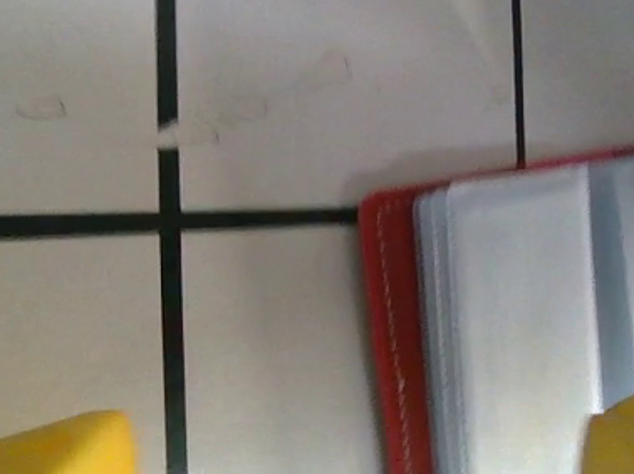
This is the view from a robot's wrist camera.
The real-world distance between the surface at (143, 386) and the surface at (478, 287) is approximately 7.4 cm.
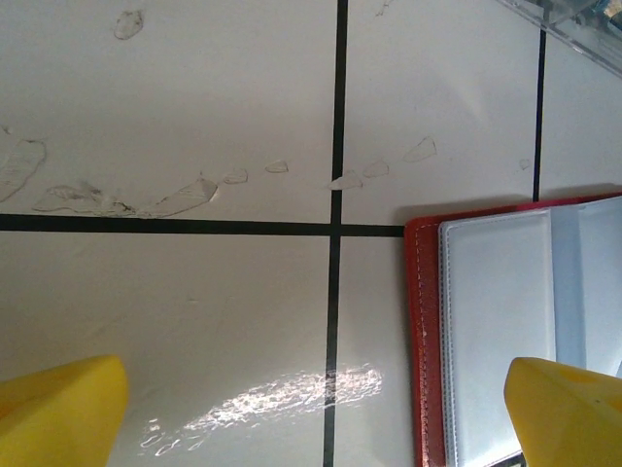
The real-world distance between the surface at (229, 299) and the surface at (244, 40) is approximately 7.5 cm.
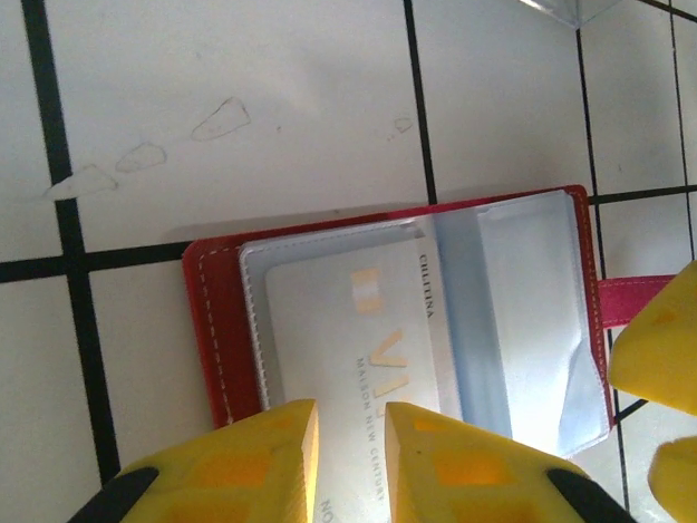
The real-world distance between the surface at (87, 447) and the surface at (560, 467) is approximately 8.7 cm.
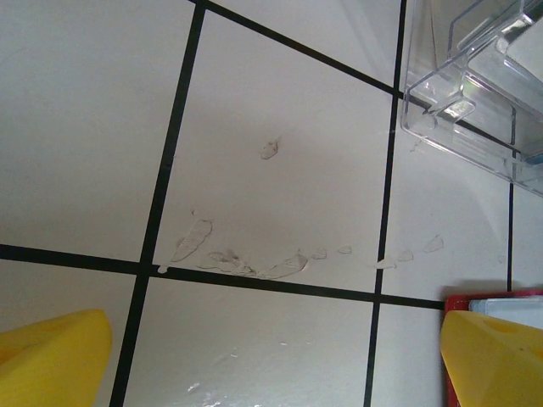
The real-world distance between the surface at (309, 209) and the surface at (464, 151) is approximately 10.8 cm.
